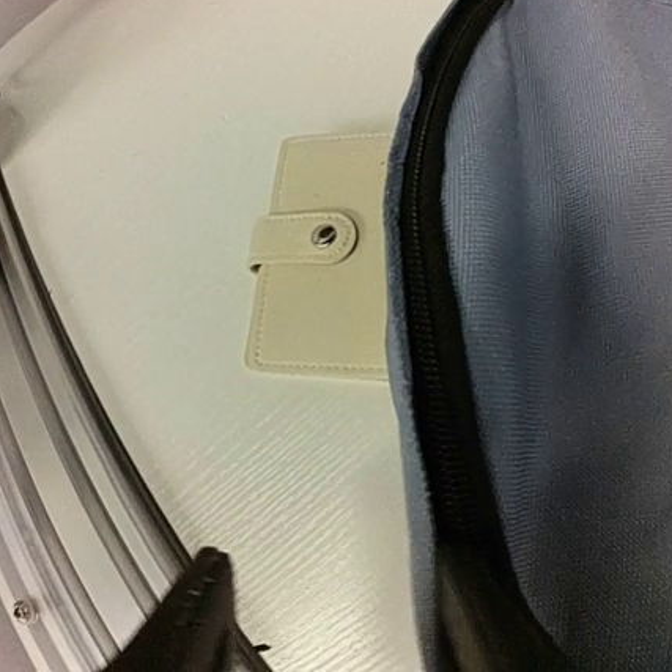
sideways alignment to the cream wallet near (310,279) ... 1.3cm to the left
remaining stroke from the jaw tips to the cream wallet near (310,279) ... 13.0cm
